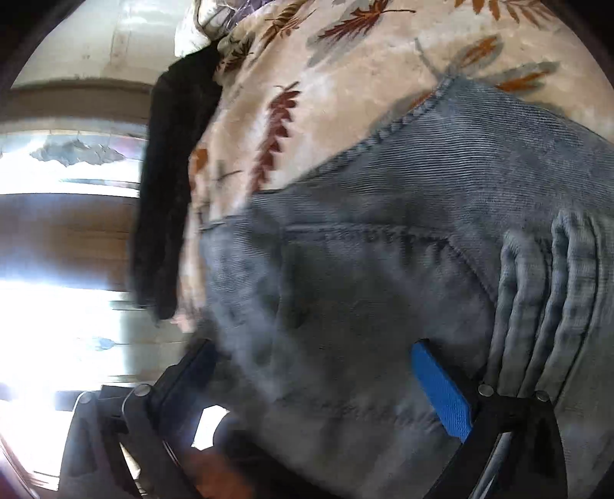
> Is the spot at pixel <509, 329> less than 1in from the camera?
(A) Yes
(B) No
B
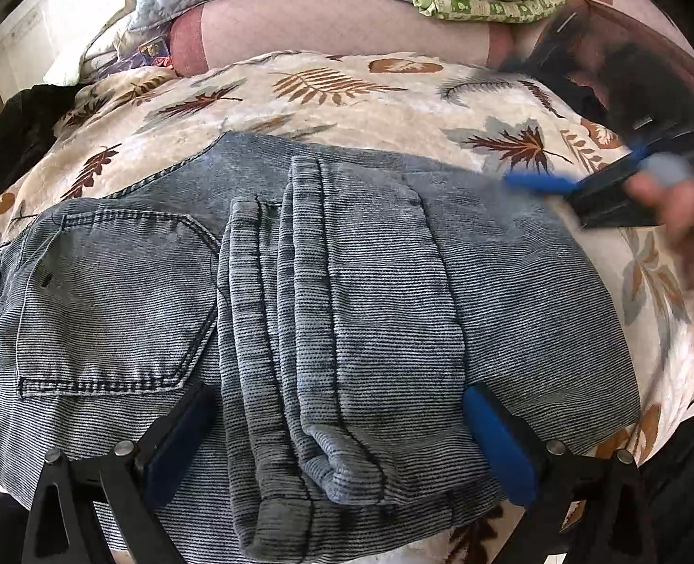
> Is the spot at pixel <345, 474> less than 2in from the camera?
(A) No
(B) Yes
A
